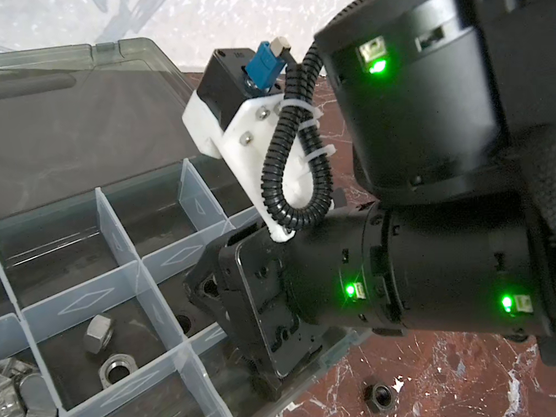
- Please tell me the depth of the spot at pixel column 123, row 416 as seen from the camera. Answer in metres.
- 0.24 m
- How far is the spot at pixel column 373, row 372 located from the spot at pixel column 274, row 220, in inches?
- 8 in
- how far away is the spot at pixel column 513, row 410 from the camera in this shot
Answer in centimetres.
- 34 cm
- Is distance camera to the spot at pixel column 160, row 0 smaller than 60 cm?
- yes
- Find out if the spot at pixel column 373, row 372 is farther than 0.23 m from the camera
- yes
